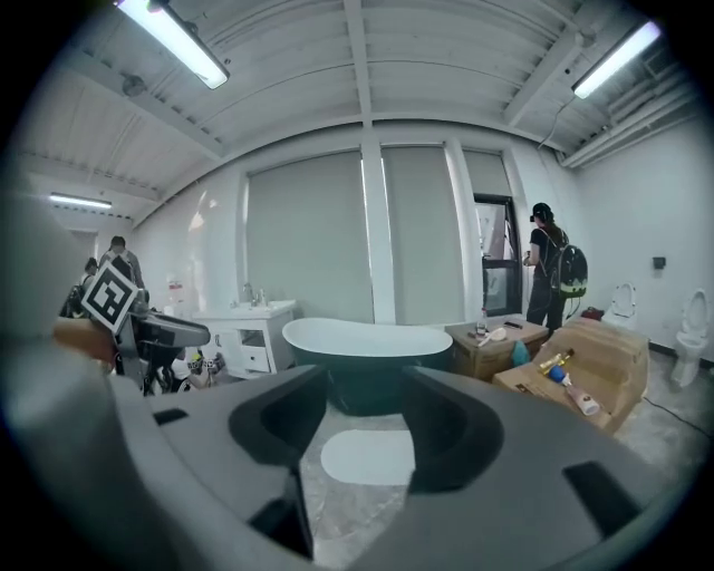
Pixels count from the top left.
[request] How far away does point (469, 263) sit from the point where this was shot, in m?
[reply] ~1.60 m.
[request] Need the camera-distance difference: point (460, 262) minus point (366, 358). Report lengths in m.
[reply] ~0.75 m.
[request] Give me the range from the camera to point (329, 334). Report lengths in m.
[reply] ~1.54 m.
[request] depth of point (411, 219)
Report lengths in m.
[reply] ~1.73 m.
[request] How distant is point (411, 219) from point (469, 263), in m?
[reply] ~0.78 m.
